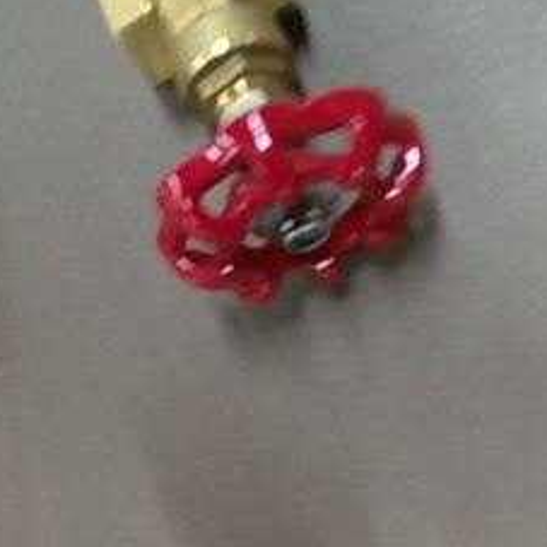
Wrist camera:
A gripper closing on the red handwheel needs an opening of about 4.9 centimetres.
The camera depth at the red handwheel is 15.4 centimetres.
